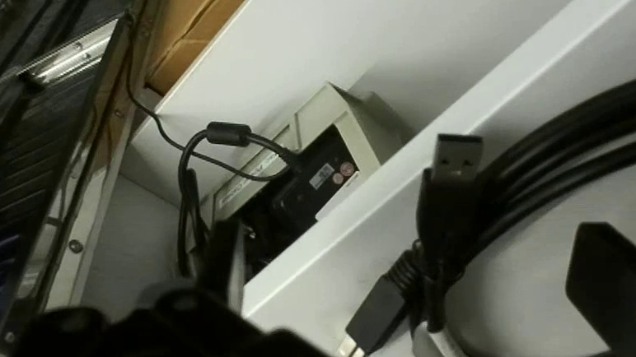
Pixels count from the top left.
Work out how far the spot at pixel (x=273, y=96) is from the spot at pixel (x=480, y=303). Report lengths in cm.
approximately 37.1 cm
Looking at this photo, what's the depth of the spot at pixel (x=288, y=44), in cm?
approximately 53.9 cm
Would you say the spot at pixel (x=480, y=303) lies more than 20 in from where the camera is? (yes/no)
no
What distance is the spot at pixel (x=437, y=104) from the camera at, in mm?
approximately 581 mm
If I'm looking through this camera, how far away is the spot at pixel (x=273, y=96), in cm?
approximately 56.4 cm
